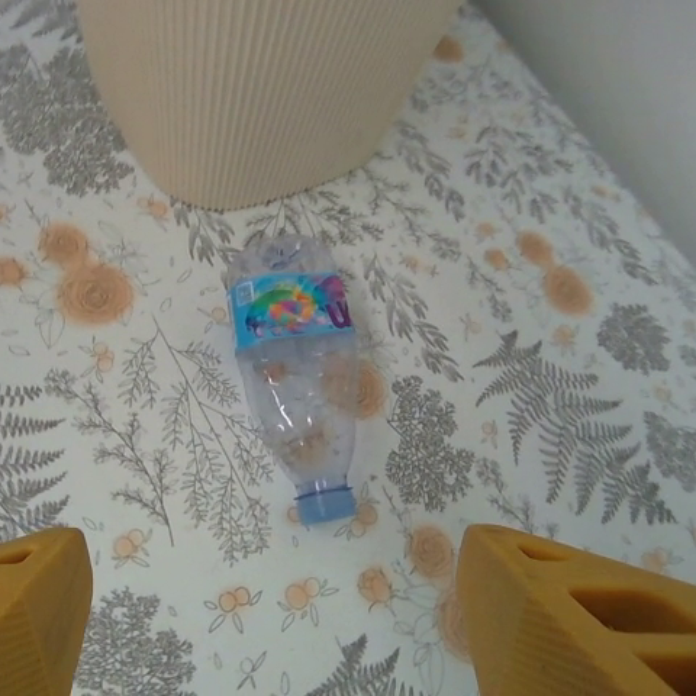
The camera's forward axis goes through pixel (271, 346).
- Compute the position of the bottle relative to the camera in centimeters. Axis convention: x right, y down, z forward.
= (0.9, -2.6, 31.9)
